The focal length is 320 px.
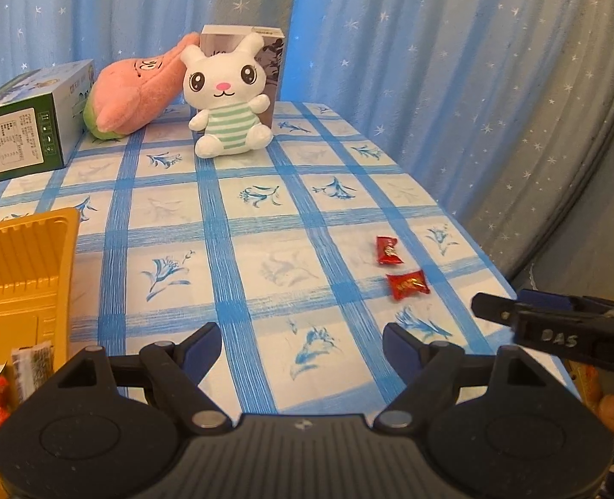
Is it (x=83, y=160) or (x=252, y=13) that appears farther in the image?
(x=252, y=13)

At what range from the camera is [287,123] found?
603 mm

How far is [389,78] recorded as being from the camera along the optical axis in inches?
27.45

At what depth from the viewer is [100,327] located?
0.239 meters

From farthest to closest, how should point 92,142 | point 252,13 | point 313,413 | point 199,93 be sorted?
point 252,13 → point 92,142 → point 199,93 → point 313,413

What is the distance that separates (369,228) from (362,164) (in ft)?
0.550

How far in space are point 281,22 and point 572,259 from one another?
1.175m

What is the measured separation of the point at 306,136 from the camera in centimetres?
57.1

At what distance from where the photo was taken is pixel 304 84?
2.347 ft

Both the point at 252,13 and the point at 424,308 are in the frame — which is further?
the point at 252,13

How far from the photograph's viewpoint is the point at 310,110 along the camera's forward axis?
686mm

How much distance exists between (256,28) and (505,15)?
27.17 inches

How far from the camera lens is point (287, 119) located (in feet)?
2.035

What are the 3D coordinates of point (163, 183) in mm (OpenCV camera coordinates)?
(-193, -89, 394)

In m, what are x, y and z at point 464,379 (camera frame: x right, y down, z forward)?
(0.048, 0.039, 0.083)

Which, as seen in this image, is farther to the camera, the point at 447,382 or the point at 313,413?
the point at 313,413

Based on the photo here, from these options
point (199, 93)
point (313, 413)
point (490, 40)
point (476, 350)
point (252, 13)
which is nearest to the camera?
point (313, 413)

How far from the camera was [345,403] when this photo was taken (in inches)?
9.50

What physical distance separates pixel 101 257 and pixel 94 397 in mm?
289

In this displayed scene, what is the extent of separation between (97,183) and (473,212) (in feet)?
3.884

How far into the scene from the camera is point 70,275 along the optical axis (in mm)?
199

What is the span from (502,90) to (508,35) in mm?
178

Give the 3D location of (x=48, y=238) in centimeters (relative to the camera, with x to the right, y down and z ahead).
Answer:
(-25.1, -1.1, 23.6)
